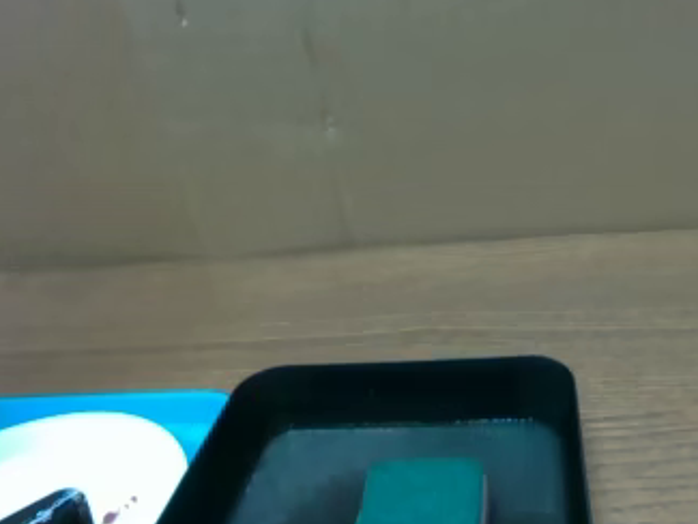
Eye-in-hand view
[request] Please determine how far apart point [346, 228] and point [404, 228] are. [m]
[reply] approx. 0.054 meters
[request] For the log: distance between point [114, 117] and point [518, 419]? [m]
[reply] approx. 0.452 meters
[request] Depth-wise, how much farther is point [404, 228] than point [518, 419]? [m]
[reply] approx. 0.249 meters
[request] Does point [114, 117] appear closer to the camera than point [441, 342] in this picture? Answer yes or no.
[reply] no
